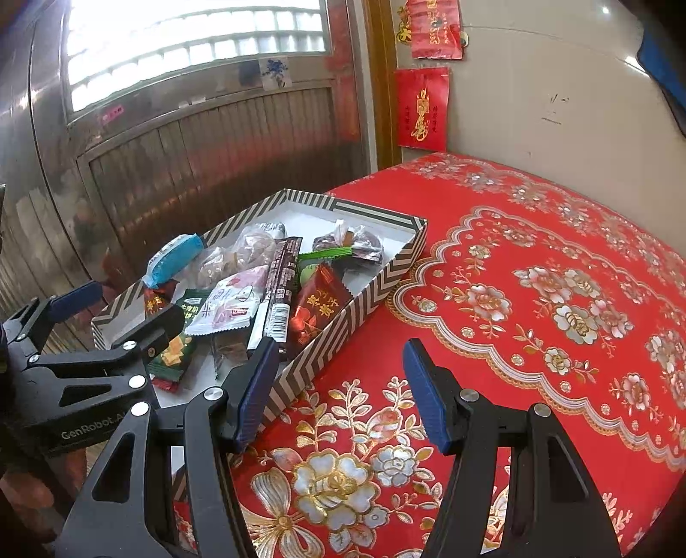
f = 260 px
Question: Compare the surface at 394,344 with the surface at 365,199: which one is closer to the camera?
Answer: The surface at 394,344.

Question: Tell me if the striped box at pixel 365,296 is farther away than the surface at 288,381.
Answer: Yes.

Question: What is the true 3D distance from the surface at 390,409 to the striped box at pixel 365,296 in cm?
Answer: Around 8.2 cm.

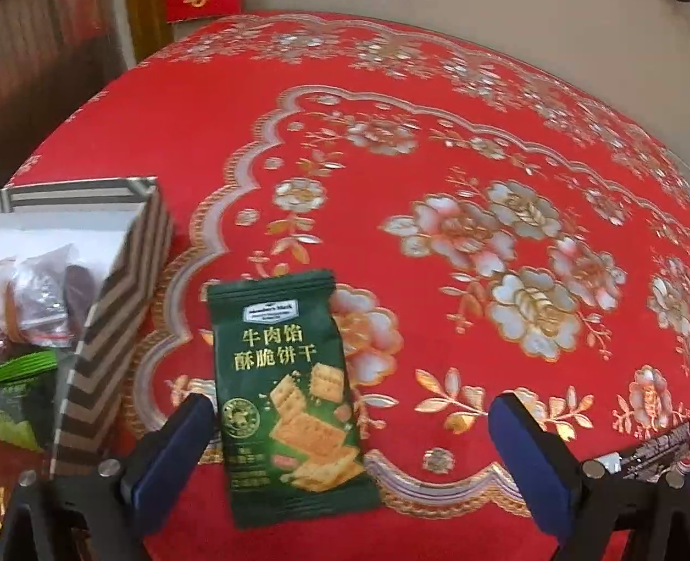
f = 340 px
Question: Compare the surface at 428,496 with the table at pixel 465,141: which one is closer to the camera?
Answer: The surface at 428,496.

Question: Tell me if the surface at 406,423 is farther away than the box at pixel 108,339.
Answer: Yes.

Question: What is the true 3D distance from the table at pixel 465,141 to the green bag at pixel 289,399 in cm?
Answer: Around 21.7 cm.

